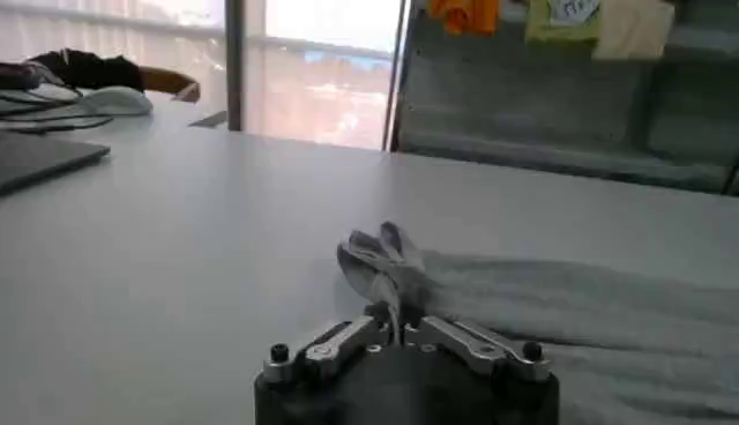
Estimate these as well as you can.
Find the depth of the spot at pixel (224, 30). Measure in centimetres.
160.0 cm
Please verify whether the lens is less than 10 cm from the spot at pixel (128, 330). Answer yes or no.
no
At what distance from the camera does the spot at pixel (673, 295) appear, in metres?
0.281 m
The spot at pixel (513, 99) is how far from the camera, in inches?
56.3 in
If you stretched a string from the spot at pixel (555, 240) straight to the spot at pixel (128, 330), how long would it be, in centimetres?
34.8 cm
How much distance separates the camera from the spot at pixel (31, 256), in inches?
9.3 in
